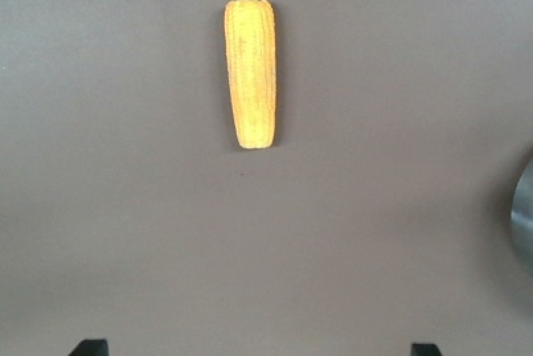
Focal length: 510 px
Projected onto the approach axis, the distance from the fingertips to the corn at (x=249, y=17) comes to 36.5 centimeters.
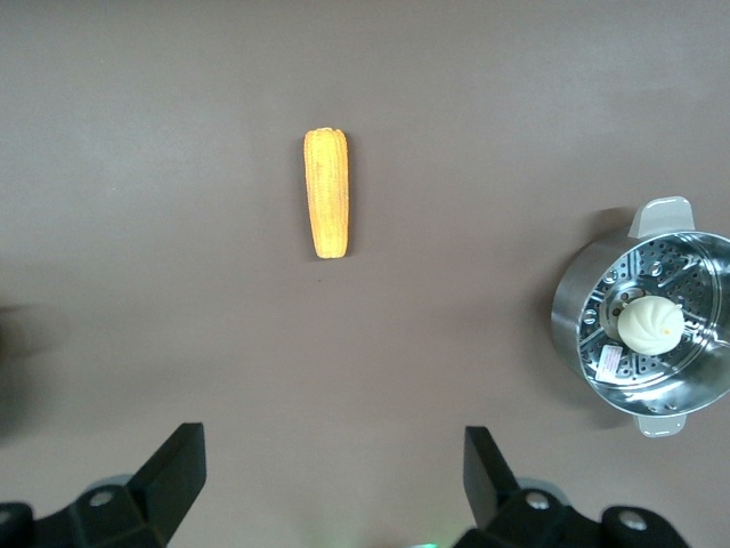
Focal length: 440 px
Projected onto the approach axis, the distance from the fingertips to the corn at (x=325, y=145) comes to 36.4 centimeters.
